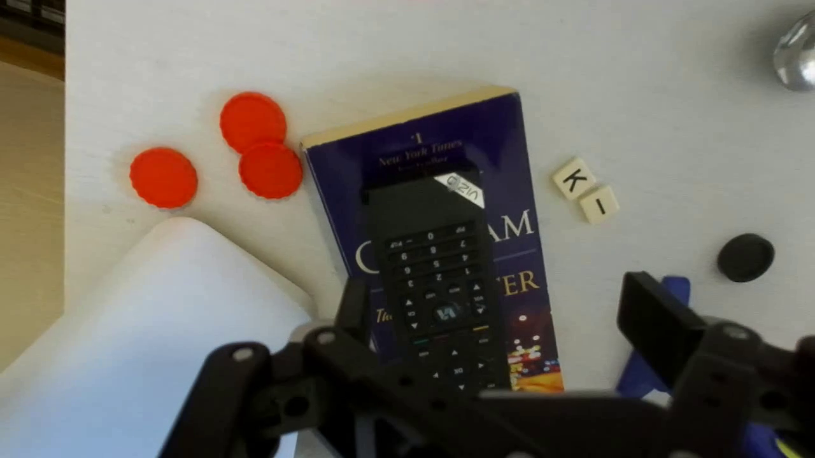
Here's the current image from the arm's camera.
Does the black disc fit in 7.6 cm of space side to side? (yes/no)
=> yes
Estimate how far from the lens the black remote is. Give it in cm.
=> 22.4 cm
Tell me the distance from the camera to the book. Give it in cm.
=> 25.6 cm
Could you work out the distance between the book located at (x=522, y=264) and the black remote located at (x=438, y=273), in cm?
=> 5.8 cm
